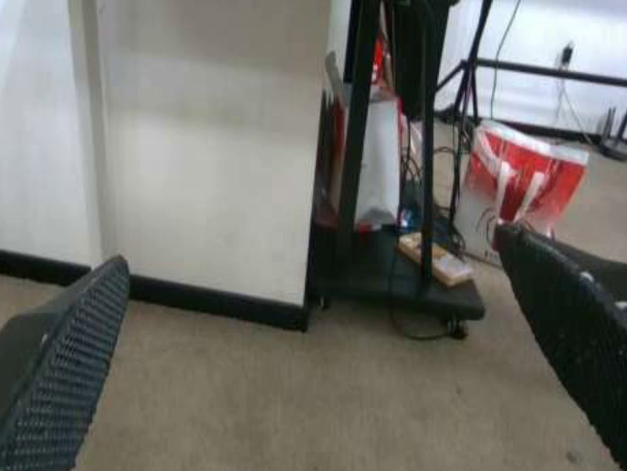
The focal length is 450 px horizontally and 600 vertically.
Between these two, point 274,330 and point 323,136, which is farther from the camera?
point 323,136

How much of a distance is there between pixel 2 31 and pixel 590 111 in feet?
10.252

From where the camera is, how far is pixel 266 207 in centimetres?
92.7

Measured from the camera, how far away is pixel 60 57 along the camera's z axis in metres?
0.836

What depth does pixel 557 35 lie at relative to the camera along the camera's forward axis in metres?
2.769

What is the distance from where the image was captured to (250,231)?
37.19 inches

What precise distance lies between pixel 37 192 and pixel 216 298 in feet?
1.427

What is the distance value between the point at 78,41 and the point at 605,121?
10.197 ft

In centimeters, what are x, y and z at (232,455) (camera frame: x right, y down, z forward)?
(-13.5, 27.3, 73.4)

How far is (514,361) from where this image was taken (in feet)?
3.462

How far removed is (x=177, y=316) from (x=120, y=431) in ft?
0.912

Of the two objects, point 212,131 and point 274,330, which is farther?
point 274,330

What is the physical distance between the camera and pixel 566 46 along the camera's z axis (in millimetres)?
2776

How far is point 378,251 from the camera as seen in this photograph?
3.871 ft

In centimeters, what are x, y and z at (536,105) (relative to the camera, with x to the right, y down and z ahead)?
(138.1, -61.0, 289.4)

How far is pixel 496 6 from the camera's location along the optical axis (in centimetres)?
272.0

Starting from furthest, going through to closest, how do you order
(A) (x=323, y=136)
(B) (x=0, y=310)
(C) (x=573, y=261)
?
(A) (x=323, y=136) > (B) (x=0, y=310) > (C) (x=573, y=261)

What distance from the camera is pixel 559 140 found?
2.939 meters

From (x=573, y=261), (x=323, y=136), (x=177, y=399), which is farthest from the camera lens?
(x=323, y=136)

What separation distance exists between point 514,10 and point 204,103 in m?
2.464

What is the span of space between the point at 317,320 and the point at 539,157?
0.736 meters

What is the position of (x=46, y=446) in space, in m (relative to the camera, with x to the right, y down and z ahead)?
(-0.046, 0.027, 0.073)

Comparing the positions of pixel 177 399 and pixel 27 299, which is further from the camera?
pixel 27 299
